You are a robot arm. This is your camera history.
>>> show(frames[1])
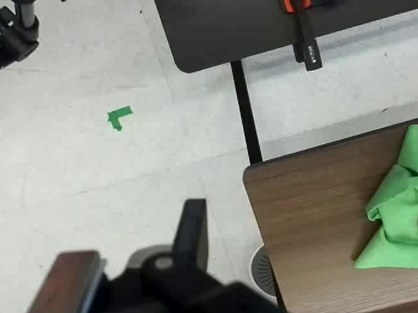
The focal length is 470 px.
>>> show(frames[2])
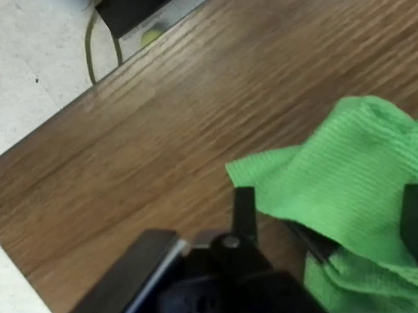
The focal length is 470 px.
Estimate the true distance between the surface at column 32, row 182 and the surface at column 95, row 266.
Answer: about 0.05 m
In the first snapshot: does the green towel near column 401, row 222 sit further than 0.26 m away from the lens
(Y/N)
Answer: Y
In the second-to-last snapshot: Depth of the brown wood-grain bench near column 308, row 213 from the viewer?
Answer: about 0.68 m
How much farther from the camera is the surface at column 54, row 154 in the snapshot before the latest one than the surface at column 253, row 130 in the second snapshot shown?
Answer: 1.25 m
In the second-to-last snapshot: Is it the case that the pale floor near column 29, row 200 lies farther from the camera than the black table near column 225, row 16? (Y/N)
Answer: Y
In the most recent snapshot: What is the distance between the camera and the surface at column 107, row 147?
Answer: about 0.24 m
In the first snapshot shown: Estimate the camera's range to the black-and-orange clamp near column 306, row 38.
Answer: about 0.59 m
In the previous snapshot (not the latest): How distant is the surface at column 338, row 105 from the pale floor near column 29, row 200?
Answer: about 1.00 m
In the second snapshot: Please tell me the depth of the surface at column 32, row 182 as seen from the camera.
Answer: about 0.25 m
